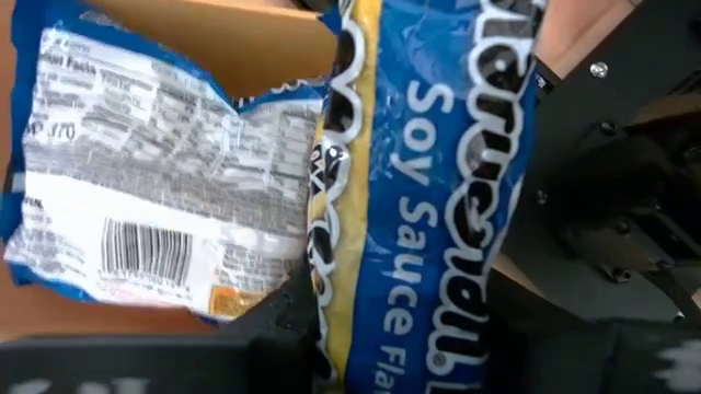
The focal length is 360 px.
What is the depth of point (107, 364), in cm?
3.5
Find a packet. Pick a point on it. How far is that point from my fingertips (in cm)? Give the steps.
Where the fingertips would meet: pixel (384, 257), depth ≈ 10.9 cm
Packet: pixel (159, 175), depth ≈ 12.1 cm
Ahead = object depth - fingertip depth = 12.1 - 10.9 = 1.2 cm
Right of the fingertips ≈ -7.6 cm
Down from the fingertips ≈ -2.6 cm
Straight-line distance = sqrt(ahead^2 + right^2 + down^2) = sqrt(1.2^2 + (-7.6)^2 + (-2.6)^2) = 8.1 cm
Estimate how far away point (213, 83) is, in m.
0.13
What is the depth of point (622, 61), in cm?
21.2
